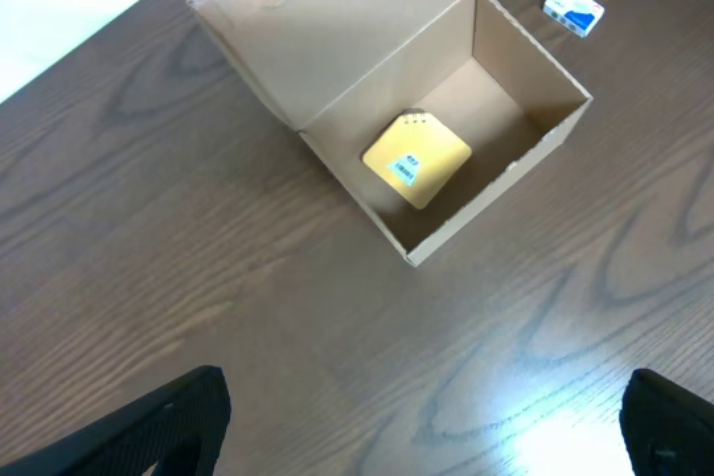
1. How far laterally do the gripper fingers have to travel to be aligned with the box at pixel (x=343, y=61) in mm? Tell me briefly.
Just about 64 mm to the left.
2. How far must the end effector move forward until its tips are level with the box at pixel (x=343, y=61) in mm? Tell me briefly.
308 mm from the fingertips.
3. in gripper frame, up/down to the box at pixel (x=343, y=61) in mm? Answer in a sentence.
Shift 48 mm up to line up.
